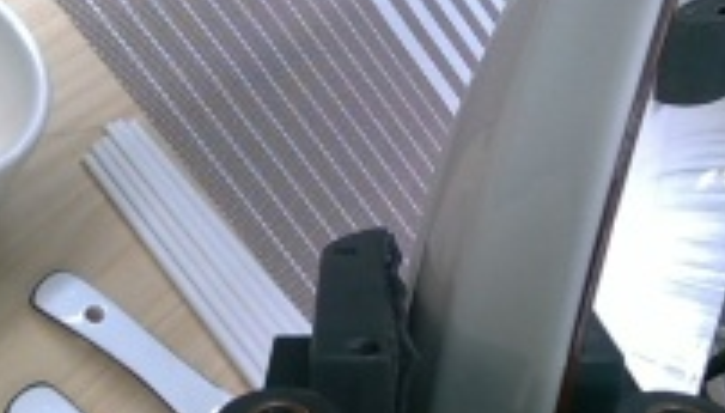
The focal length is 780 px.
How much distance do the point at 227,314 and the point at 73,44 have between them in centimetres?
11.7

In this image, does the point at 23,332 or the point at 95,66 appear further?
the point at 95,66

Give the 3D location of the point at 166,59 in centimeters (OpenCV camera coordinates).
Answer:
(-7.9, -5.9, 32.0)

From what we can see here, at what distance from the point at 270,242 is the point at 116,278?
0.067 m

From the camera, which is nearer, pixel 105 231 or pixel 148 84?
pixel 105 231

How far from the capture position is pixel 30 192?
0.268 m

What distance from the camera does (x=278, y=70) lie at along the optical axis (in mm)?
353

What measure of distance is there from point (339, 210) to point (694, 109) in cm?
17.5

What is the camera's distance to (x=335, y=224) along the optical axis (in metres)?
0.341

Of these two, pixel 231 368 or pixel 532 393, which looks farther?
pixel 231 368

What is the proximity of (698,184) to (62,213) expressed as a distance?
0.671 ft

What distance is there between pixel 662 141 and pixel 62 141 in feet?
0.662

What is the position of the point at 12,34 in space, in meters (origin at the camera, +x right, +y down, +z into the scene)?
(-0.093, -0.046, 0.212)

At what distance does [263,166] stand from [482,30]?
185mm

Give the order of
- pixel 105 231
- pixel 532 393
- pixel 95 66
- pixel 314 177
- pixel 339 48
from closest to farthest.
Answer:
pixel 532 393, pixel 105 231, pixel 95 66, pixel 314 177, pixel 339 48

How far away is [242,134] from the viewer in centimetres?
32.9

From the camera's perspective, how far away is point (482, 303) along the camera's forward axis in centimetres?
7.3

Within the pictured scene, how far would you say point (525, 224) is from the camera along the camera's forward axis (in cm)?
7.1

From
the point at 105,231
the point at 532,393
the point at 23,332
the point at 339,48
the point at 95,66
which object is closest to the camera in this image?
the point at 532,393

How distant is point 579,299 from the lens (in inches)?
2.66

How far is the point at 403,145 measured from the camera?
0.382m

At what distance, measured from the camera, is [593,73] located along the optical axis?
2.82 inches

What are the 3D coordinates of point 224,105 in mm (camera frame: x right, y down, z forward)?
(-57, -41, 328)
